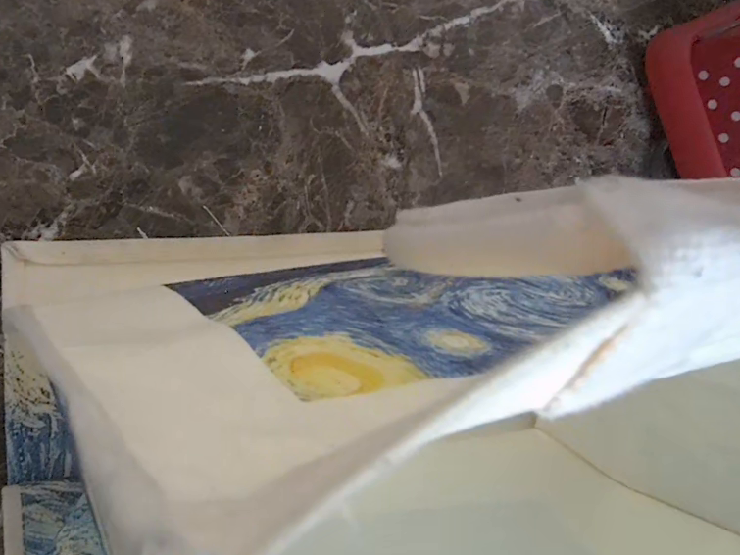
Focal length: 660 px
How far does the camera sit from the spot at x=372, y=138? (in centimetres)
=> 43.6
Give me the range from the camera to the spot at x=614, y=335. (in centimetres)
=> 11.3
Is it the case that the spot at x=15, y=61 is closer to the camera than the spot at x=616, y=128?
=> yes
